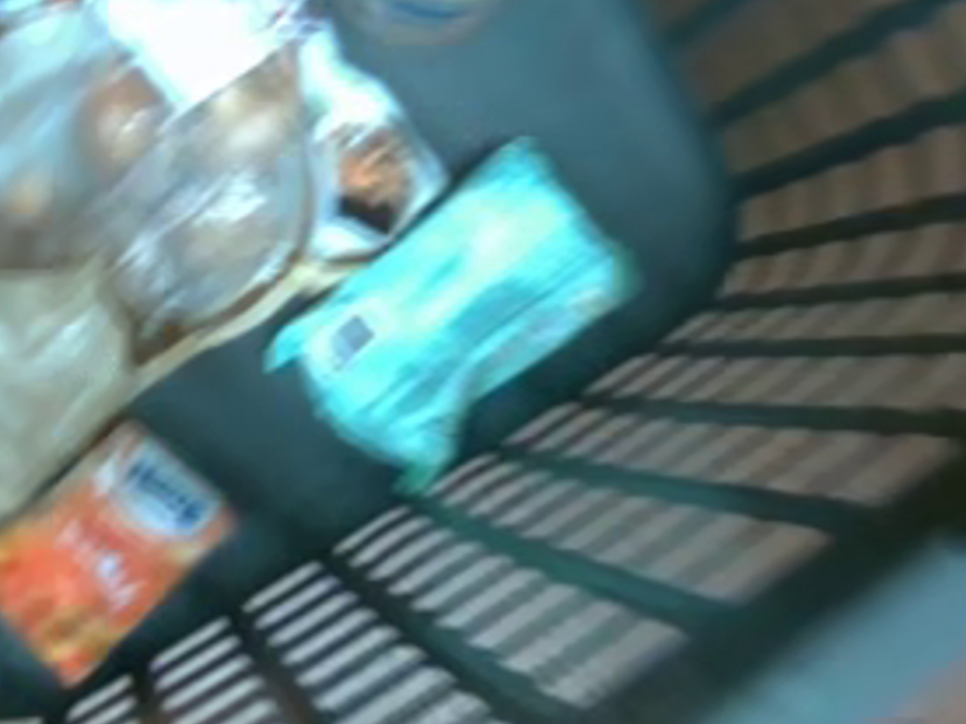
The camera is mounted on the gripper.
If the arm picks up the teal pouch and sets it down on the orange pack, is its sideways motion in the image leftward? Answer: Yes
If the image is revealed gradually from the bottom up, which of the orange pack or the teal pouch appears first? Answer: The orange pack
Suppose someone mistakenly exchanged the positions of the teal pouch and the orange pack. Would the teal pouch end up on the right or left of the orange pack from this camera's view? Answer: Left
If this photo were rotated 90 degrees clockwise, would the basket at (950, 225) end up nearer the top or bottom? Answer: Bottom
